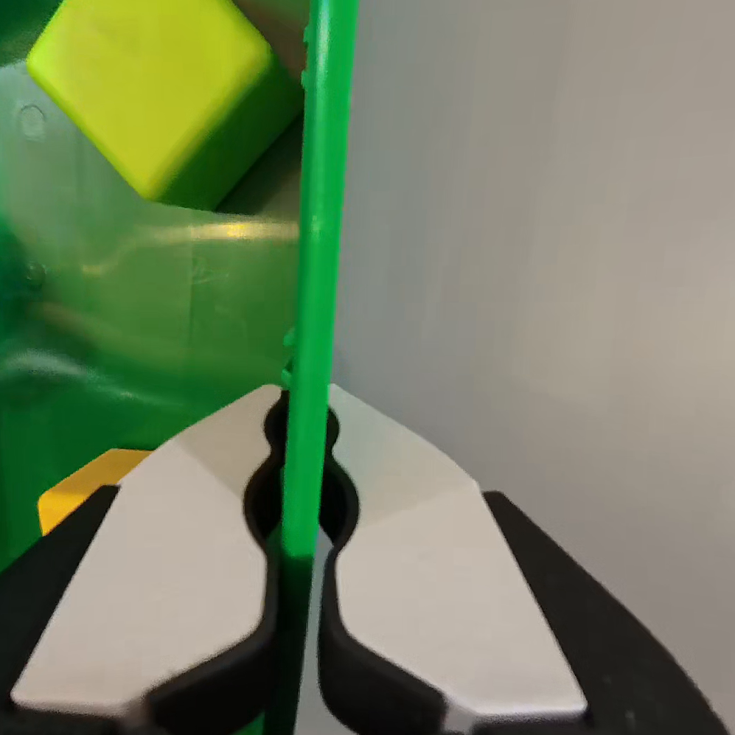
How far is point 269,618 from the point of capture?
0.068 m

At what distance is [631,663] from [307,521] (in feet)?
0.146

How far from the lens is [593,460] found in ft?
0.588

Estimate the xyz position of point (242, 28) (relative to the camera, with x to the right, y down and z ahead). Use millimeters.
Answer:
(-26, -65, 122)

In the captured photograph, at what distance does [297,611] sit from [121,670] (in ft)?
0.103

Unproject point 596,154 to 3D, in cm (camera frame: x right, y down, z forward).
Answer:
(5.6, -5.2, 16.5)

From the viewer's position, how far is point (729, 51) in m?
0.159

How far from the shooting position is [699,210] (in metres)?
0.166

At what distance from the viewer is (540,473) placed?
0.595ft

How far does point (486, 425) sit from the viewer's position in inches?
7.11

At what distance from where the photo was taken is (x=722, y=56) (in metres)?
0.160

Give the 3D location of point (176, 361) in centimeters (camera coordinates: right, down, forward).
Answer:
(-6.0, 0.0, 17.8)

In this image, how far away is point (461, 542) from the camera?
0.283 ft

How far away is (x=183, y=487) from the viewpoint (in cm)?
9.2

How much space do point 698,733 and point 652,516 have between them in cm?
12.6
